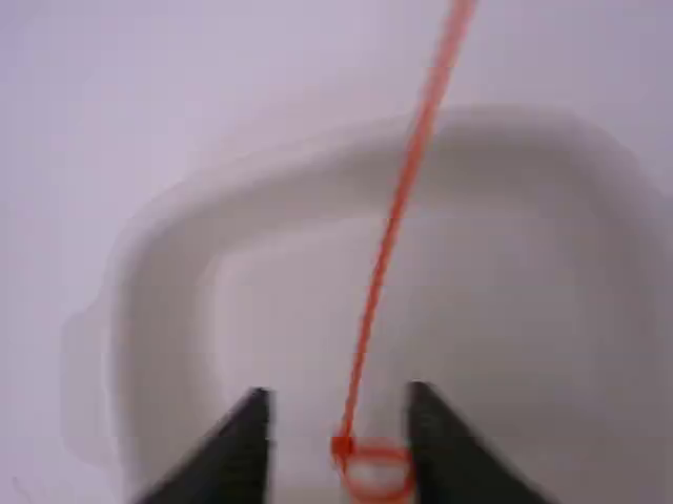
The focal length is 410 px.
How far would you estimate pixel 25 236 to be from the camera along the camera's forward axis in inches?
9.50

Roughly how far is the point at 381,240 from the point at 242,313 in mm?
71

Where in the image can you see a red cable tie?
(394, 232)

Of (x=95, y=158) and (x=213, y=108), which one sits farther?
(x=95, y=158)

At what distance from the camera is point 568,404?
14.0 cm

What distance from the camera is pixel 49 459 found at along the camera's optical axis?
21.8cm

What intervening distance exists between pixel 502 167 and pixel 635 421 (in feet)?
0.29

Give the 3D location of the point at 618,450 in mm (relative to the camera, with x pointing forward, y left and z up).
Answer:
(124, -85, -59)

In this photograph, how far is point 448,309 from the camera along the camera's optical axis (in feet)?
0.52

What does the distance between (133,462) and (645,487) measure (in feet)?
0.55

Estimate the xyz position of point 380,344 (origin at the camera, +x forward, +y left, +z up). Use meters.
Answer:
(0.167, -0.017, -0.036)

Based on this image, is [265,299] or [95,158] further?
[95,158]

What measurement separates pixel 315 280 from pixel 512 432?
0.09m

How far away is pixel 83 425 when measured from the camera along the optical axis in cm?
21.3

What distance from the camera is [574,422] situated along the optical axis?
138mm

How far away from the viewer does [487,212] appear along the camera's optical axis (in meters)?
0.16

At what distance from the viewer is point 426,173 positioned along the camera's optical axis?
0.15 m

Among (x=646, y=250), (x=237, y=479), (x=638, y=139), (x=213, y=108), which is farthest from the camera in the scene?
(x=213, y=108)
